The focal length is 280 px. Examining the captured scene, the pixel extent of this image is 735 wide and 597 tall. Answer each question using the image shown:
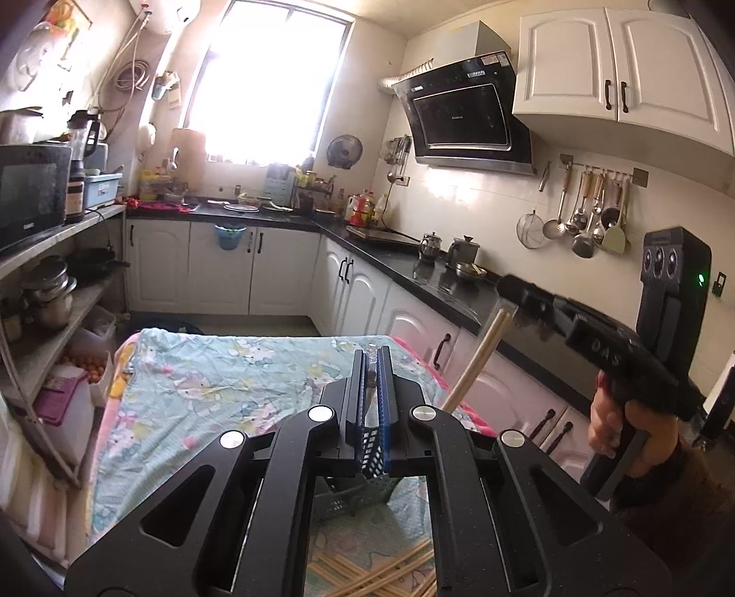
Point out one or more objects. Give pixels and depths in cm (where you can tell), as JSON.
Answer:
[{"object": "pale chopstick", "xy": [479, 356], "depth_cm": 20.7}, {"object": "dark green mesh basket", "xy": [350, 498]}, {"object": "cloth-covered desk", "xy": [220, 366], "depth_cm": 56.0}]

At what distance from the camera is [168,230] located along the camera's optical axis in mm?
1295

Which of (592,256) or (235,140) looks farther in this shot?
(235,140)

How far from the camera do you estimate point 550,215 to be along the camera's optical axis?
1013 mm

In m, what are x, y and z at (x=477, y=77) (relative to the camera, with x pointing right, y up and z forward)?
(0.499, 0.975, 0.932)

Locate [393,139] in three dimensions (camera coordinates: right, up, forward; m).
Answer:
(0.218, 1.247, 2.065)

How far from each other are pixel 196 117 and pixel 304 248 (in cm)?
139.6

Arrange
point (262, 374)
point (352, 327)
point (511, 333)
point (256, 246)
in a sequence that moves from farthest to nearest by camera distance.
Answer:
point (256, 246)
point (352, 327)
point (511, 333)
point (262, 374)

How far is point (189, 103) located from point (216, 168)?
0.613m

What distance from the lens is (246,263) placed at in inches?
63.25

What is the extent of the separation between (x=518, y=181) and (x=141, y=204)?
6.624ft

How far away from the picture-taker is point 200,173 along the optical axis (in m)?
1.671

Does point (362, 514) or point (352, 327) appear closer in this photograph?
point (362, 514)

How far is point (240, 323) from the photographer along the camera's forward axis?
1.692m

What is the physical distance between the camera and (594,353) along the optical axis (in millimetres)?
115

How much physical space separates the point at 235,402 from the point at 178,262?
130.8 cm

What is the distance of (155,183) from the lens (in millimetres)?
1437

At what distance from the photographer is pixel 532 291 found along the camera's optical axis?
17.3cm
